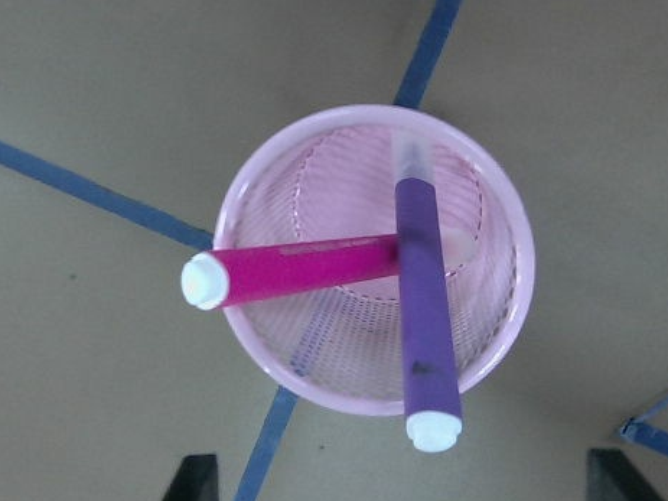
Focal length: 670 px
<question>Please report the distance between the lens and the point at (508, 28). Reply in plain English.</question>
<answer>Looks like 25.8 cm.</answer>
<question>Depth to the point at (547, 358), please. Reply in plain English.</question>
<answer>Close to 28.8 cm.</answer>
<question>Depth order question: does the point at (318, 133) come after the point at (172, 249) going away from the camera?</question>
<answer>No.</answer>
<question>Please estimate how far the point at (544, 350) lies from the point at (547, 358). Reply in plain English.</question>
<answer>~0.4 cm</answer>
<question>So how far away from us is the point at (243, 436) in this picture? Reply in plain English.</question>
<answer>Close to 31.6 cm.</answer>
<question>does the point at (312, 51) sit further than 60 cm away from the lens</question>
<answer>No.</answer>
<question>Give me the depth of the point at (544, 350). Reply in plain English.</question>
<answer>Approximately 28.7 cm.</answer>
